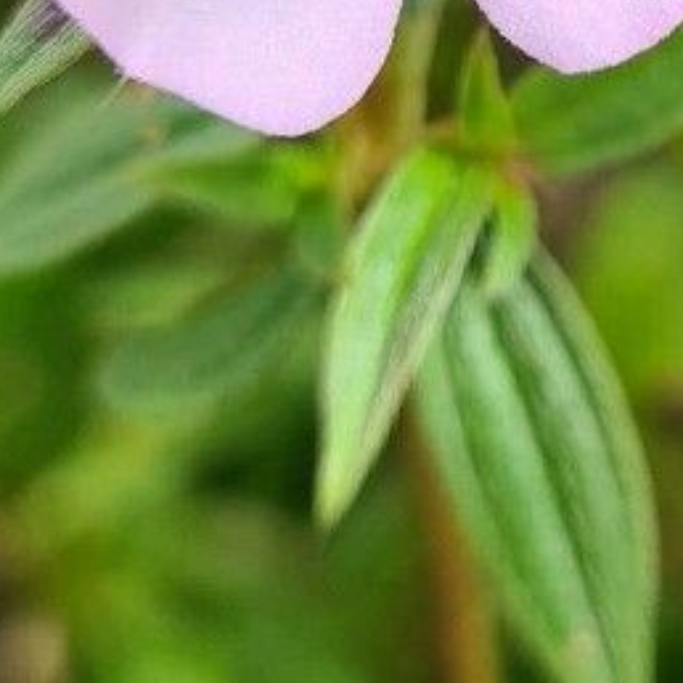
[request] In terms of distance to the camera, which is greater: point (639,252) or point (403,223)? Answer in a sentence.
[reply] Point (639,252) sits farther back.
[request] What distance separates the flower stem at pixel (422,469) from the camera? Answer in a sentence.
[reply] The flower stem at pixel (422,469) sits about 11 cm away.
[request] Looking at this photo, what's the depth of the small leaf at pixel (393,311)? Answer in a sentence.
[reply] The small leaf at pixel (393,311) sits about 9 cm away.
[request] How far are the flower stem at pixel (422,469) and the small leaf at pixel (393,311) from each other? Tell me briefly.
[reply] Straight line: 2 cm.
[request] If I'm looking through this camera, how far away is point (72,369)? Answer in a sentence.
[reply] The camera is 15 cm from point (72,369).
[request] Point (133,11) — depth? Answer in a sentence.
[reply] It's 8 cm away.
